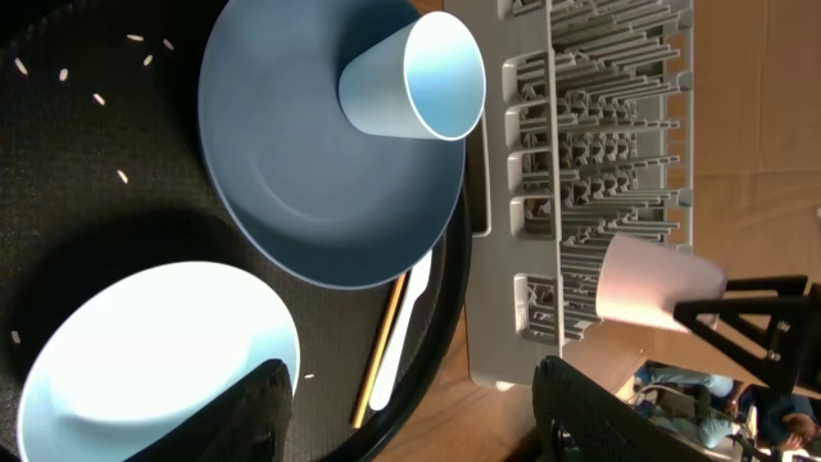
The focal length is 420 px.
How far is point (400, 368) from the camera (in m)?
0.360
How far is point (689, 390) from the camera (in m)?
3.161
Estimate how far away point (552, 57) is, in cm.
33.4
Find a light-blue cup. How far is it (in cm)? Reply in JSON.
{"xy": [434, 107], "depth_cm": 29.7}
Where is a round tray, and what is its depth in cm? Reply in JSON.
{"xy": [112, 211], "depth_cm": 21.1}
